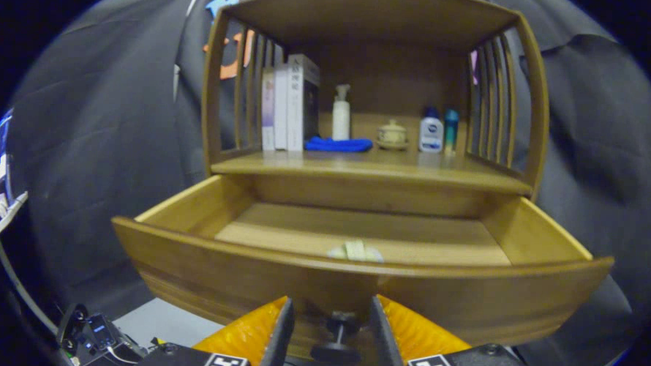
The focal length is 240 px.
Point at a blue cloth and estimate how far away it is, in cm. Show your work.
Location: (346, 146)
Edge pixels: (306, 143), (372, 146)
Apparent size = √((372 − 306)² + (146 − 143)²) = 66 px
Real size ≈ 15.4 cm
Distance from the camera = focal length × real size ÷ apparent size = 240 × 15.4 ÷ 66 = 56.0 cm
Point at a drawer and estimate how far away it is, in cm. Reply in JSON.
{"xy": [437, 230], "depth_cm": 40.2}
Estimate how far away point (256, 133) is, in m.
0.512
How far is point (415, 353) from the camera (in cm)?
7.5
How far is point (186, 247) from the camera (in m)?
0.150
